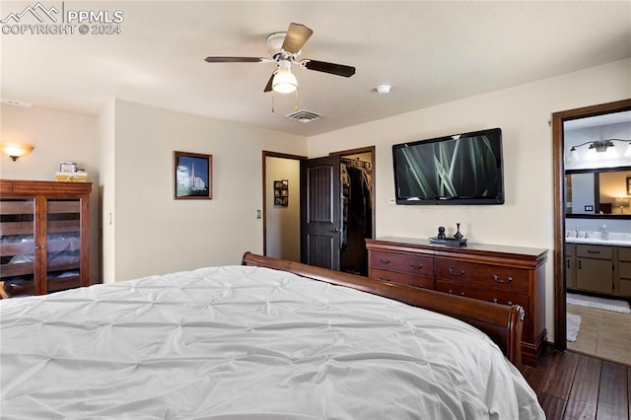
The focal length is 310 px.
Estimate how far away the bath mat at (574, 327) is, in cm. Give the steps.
Edge pixels: (574, 314), (573, 342)
Actual size: about 28.6 cm
Size in pixels = sqrt((574 - 573)^2 + (342 - 314)^2) = 28 px
Distance from the camera = focal length * actual size / size in pixels = 310 * 28.6 / 28 = 316.6 cm
